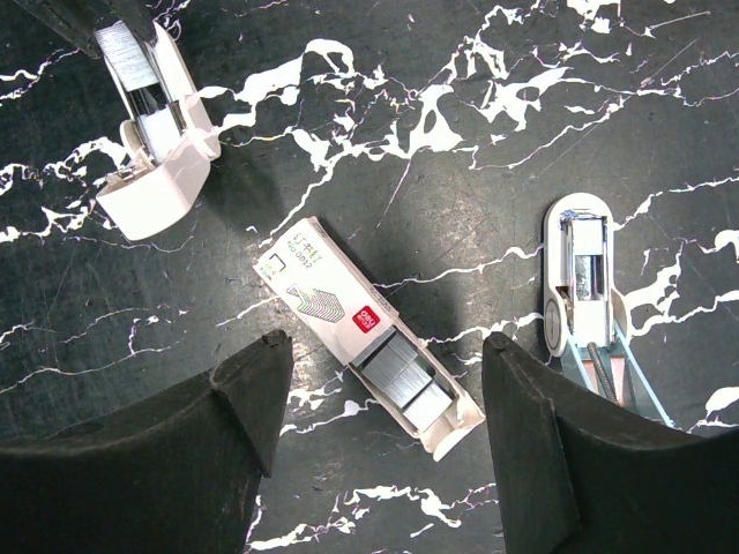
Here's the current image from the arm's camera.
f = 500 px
Input: Along the approach direction, how far is the small white staple box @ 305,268 past the fingertips?
Output: 46 millimetres.
Input: Project the fingertip-to-stapler @ 148,195 vector onto the approach axis: how long is it?
Output: 30 millimetres.
Input: Left or right of the claw is the small white staple box?
Output: Left.
Input: Is the stapler @ 148,195 to your left, gripper-wise? Reply YES or NO.
Output: YES.
